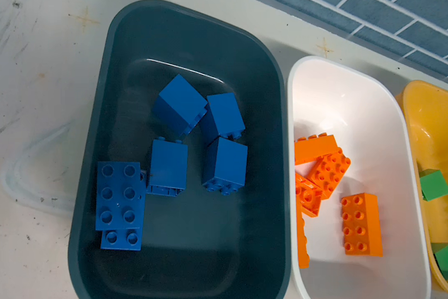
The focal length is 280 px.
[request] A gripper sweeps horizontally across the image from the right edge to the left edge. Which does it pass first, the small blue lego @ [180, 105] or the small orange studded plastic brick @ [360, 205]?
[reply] the small orange studded plastic brick
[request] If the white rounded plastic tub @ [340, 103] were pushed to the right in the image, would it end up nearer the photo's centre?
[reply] no
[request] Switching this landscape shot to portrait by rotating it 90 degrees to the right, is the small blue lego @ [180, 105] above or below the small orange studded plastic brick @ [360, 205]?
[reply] above
